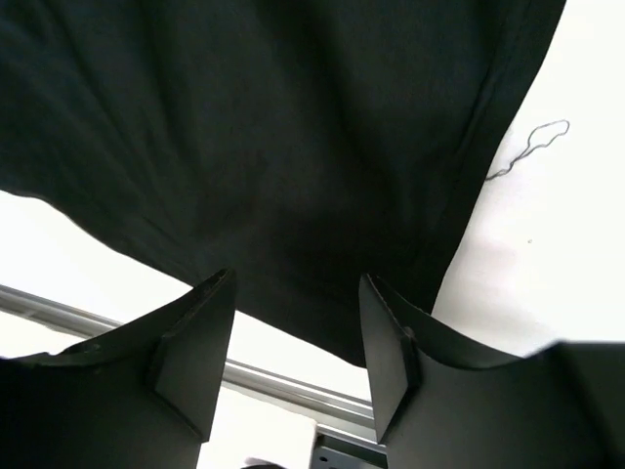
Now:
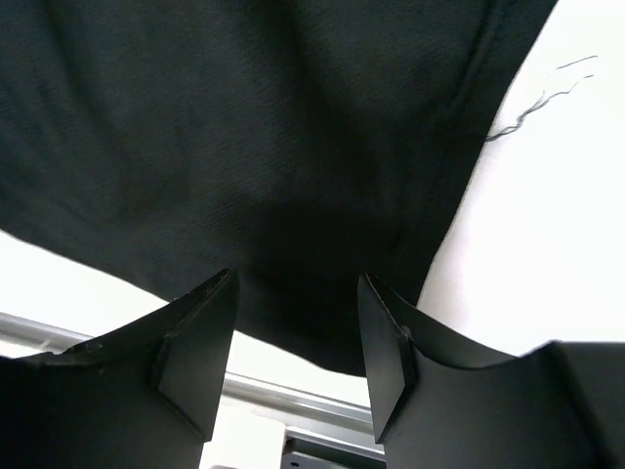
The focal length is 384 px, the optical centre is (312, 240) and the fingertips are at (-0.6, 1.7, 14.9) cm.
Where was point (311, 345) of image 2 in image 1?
[343, 346]
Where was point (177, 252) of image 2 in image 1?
[239, 263]
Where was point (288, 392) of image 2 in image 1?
[319, 392]
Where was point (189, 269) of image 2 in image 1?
[248, 277]
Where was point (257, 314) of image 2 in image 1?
[297, 315]
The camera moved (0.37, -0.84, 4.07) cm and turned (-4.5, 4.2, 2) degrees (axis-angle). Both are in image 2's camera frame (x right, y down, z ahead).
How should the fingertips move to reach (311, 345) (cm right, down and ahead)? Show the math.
Match in image 1: (343, 346)
Lens distortion: small
Corrected for the turn = (343, 346) rotated by (4.5, -4.2, -2) degrees = (318, 313)
Shift in y = 313 - 345 = -32 px
Pixels from centre = 313 - 240 = 73 px
Depth = (focal length * move down - pixels from centre * move ahead) / shift = (384 * (-0.84) - 73 * 4.07) / (-32) = (-322.56 - 297.11) / (-32) = -619.67 / (-32) = 19.4 cm
Right of the camera = (x - centre x) * depth / focal length = (311 - 312) * 19.4 / 384 = -0.1 cm
Down from the camera = (y - centre y) * depth / focal length = (345 - 240) * 19.4 / 384 = 5.3 cm
From the fingertips = (right, down, depth) - fingertips = (-0.1, 5.3, 19.4) - (-0.6, 1.7, 14.9) = (0.5, 3.6, 4.5) cm
Would the fingertips close on that exact spot? no
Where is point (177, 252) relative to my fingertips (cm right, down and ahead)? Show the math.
Match in image 1: (239, 263)
Lens distortion: small
Corrected for the turn = (239, 263) rotated by (4.5, -4.2, -2) degrees = (210, 236)
Shift in x = 210 - 177 = 33 px
Pixels from centre = 210 - 312 = -102 px
Depth = (focal length * move right - pixels from centre * move ahead) / shift = (384 * 0.37 - (-102) * 4.07) / 33 = (142.08 - (-415.14)) / 33 = 557.22 / 33 = 16.9 cm
Right of the camera = (x - centre x) * depth / focal length = (177 - 312) * 16.9 / 384 = -5.9 cm
Down from the camera = (y - centre y) * depth / focal length = (252 - 240) * 16.9 / 384 = 0.5 cm
From the fingertips = (right, down, depth) - fingertips = (-5.9, 0.5, 16.9) - (-0.6, 1.7, 14.9) = (-5.3, -1.2, 2.0) cm
Would the fingertips close on that exact spot? no
